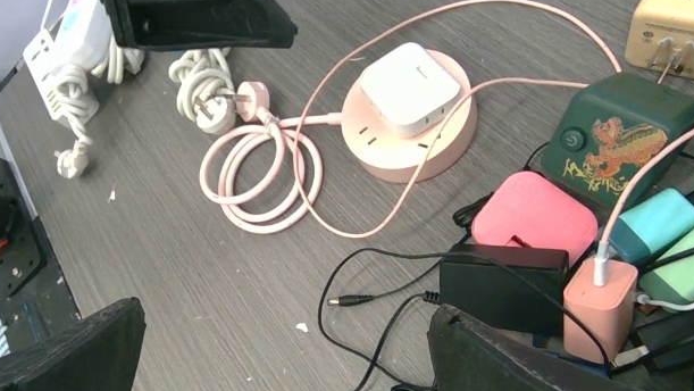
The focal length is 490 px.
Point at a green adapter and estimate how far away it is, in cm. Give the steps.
Position in the image: (629, 113)
Opposite edges: (579, 91), (645, 162)
Size in the image = sqrt((645 - 579)**2 + (162 - 91)**2) = 97 px
Actual size ~ 5.2 cm
Distance from the camera = focal length * actual size / size in the image = 490 * 5.2 / 97 = 26.3 cm
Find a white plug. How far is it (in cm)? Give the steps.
Position in the image: (411, 90)
Opposite edges: (381, 116), (436, 61)
Size in the image = sqrt((436 - 381)**2 + (116 - 61)**2) = 78 px
Actual size ~ 5.6 cm
Distance from the camera = focal length * actual size / size in the image = 490 * 5.6 / 78 = 35.2 cm
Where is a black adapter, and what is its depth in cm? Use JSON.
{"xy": [482, 289], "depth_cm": 29.9}
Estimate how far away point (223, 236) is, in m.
0.456
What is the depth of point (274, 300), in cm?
41.4
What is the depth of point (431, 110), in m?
0.336
